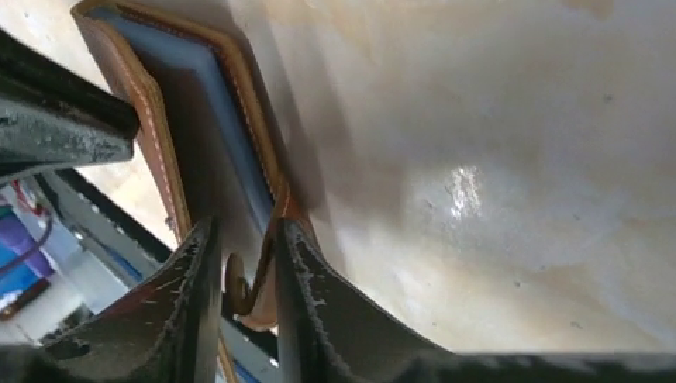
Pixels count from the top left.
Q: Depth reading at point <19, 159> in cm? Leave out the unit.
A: 16.8
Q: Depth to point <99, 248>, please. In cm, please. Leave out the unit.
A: 49.2
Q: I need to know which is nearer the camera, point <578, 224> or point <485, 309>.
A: point <578, 224>
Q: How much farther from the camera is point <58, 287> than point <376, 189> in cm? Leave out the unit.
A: 89.9
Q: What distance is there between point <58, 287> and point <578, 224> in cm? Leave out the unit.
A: 109.1
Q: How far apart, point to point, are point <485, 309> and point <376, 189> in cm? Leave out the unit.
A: 3.7
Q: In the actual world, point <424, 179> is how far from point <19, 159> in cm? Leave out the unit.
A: 11.8
